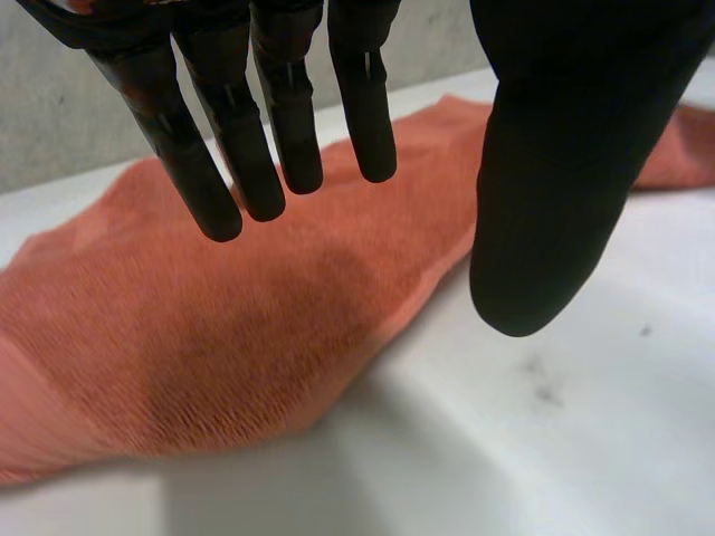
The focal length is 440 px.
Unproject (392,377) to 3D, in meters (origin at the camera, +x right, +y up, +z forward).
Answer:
(0.023, -0.071, 0.291)

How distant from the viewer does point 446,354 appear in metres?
0.30

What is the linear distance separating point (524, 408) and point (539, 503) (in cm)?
5.6

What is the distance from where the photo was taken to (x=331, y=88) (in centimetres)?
76.5

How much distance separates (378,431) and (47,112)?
63.7 cm

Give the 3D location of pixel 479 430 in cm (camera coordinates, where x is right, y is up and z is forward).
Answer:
(7.2, -9.4, 25.8)

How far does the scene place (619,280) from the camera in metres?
0.34

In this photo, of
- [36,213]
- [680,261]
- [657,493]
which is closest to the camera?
[657,493]

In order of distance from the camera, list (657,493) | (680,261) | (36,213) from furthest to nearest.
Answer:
(36,213), (680,261), (657,493)

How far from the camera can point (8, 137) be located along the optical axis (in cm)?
59.0

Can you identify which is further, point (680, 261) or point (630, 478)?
point (680, 261)

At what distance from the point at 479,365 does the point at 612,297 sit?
0.13 meters

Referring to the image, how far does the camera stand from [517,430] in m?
0.26

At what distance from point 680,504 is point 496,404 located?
0.324 ft

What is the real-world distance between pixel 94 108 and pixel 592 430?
711 millimetres

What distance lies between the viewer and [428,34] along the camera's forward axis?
81.1 cm

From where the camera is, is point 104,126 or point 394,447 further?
point 104,126

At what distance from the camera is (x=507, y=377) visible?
28.4cm

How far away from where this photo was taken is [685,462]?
235mm

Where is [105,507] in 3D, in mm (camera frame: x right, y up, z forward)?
(-141, -131, 241)

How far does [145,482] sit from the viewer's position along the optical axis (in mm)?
250

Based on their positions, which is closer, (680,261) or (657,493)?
(657,493)

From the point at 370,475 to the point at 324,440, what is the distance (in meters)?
0.04
